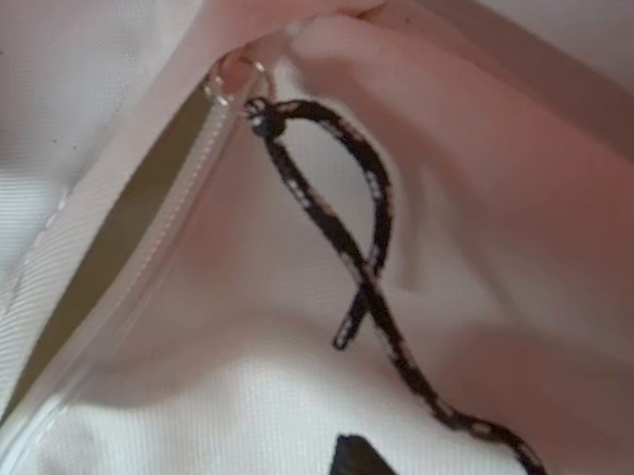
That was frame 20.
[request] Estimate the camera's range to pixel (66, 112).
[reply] 13 cm
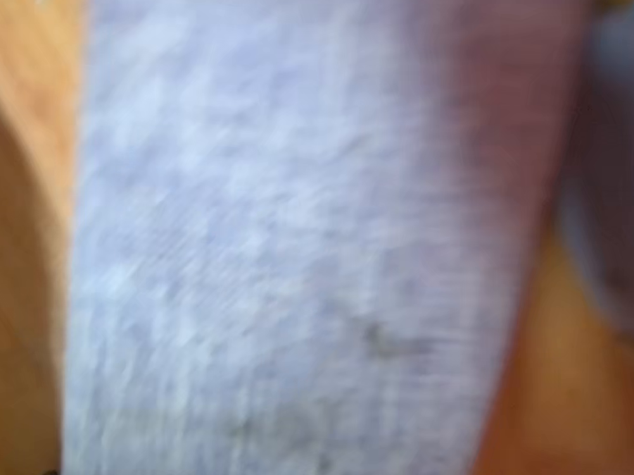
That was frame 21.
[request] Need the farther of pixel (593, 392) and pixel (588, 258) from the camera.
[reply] pixel (593, 392)
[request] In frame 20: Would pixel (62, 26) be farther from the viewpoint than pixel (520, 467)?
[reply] nope
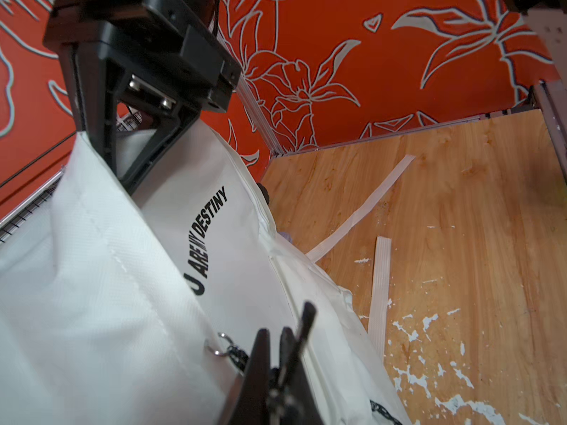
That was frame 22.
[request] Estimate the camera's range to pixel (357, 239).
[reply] 52 cm
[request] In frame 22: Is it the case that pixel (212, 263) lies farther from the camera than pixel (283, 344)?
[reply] yep
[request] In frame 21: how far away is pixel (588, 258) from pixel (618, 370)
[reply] 4 cm
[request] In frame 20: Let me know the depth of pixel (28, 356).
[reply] 13 cm
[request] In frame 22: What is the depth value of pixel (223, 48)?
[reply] 13 cm
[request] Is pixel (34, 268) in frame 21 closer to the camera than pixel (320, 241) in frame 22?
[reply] yep
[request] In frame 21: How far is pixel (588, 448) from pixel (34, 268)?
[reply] 13 cm
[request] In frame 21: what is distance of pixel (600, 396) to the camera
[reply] 11 cm
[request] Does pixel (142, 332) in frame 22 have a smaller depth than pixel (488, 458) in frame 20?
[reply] yep
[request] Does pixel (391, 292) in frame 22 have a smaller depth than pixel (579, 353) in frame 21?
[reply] nope
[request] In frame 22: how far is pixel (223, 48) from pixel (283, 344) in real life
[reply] 14 cm
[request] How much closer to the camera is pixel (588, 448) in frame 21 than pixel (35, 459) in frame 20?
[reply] 3 cm
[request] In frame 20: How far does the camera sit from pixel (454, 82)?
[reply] 12 cm
